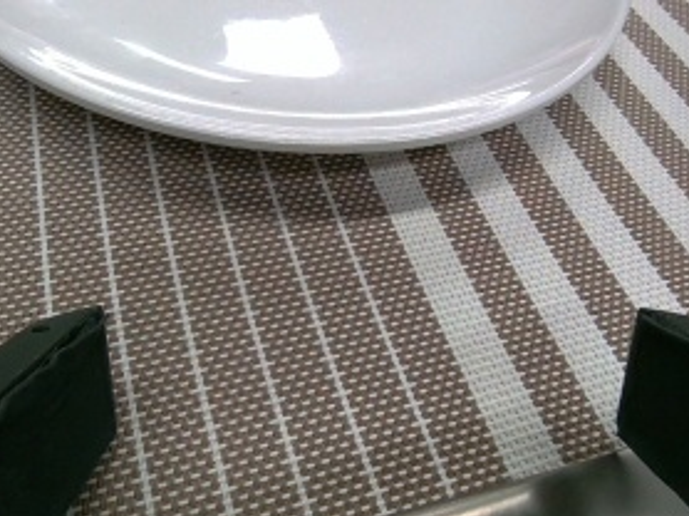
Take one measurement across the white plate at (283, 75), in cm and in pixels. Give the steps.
Actual size ≈ 12.8 cm
Edges: (26, 75), (583, 75)
Size in the image = 583 − 26 = 557 px
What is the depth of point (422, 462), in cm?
9.9
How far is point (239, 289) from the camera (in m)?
0.113
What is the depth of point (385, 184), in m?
0.131
